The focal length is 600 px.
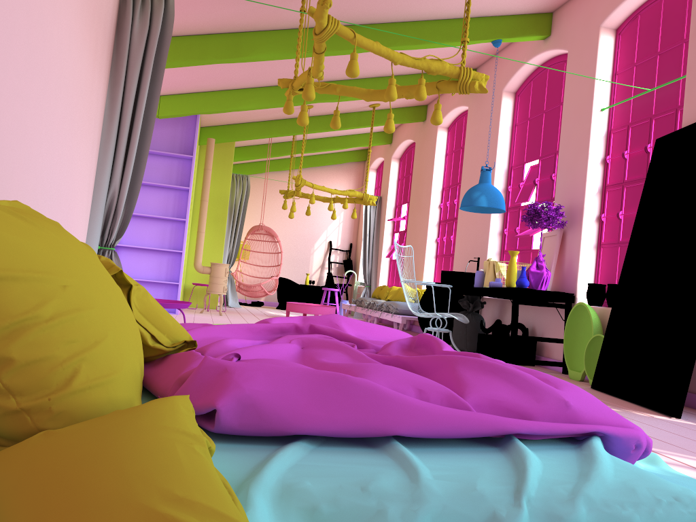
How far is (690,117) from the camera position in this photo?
4880 mm

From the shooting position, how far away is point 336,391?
162 cm

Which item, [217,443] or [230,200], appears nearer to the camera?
[217,443]

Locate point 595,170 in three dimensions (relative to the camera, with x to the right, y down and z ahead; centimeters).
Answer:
(253, -100, 618)

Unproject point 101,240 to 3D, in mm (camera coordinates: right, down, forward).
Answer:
(-1773, -199, 4338)

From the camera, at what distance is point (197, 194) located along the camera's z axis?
11.0m

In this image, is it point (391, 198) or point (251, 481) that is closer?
point (251, 481)

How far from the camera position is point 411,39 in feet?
22.0

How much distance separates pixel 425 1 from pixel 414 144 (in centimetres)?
598

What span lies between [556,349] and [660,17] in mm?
3366

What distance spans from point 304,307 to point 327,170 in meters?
5.62

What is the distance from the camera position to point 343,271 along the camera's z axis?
591 inches

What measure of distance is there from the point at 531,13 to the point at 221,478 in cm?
719

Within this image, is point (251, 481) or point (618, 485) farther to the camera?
point (618, 485)

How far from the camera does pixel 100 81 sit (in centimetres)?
403

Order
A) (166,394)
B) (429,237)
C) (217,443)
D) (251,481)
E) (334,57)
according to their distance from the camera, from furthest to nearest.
1. (429,237)
2. (334,57)
3. (166,394)
4. (217,443)
5. (251,481)

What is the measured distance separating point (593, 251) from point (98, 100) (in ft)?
15.7

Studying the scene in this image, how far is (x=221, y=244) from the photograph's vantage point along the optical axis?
11118 mm

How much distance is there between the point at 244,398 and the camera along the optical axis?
1516 millimetres

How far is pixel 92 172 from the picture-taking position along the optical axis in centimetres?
409

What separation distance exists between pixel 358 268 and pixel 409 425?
13.1m

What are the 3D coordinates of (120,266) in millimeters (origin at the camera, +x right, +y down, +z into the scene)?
(-1625, -8, 4309)

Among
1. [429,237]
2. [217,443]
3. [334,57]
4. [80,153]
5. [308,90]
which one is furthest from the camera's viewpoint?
[429,237]
